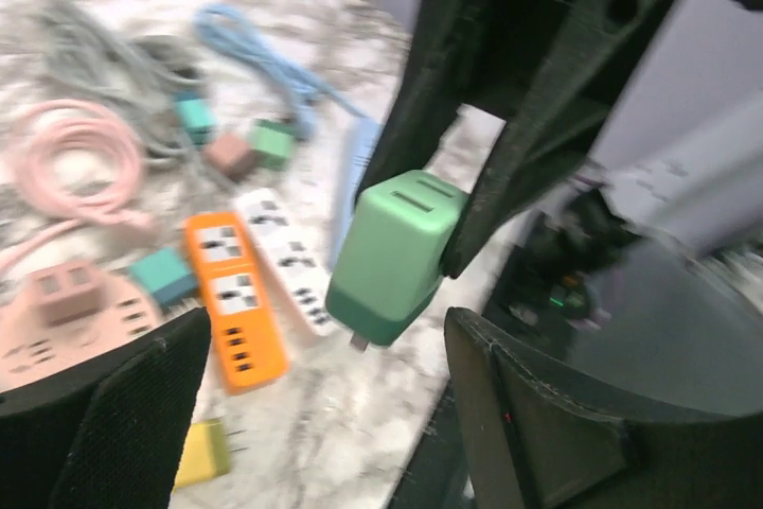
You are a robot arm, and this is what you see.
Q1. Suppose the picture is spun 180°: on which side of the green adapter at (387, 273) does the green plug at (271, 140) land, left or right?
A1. right

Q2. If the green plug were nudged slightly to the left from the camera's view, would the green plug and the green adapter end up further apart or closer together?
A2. further apart

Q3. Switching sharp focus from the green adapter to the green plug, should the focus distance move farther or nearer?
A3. farther

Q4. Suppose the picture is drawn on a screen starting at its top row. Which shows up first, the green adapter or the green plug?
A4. the green plug

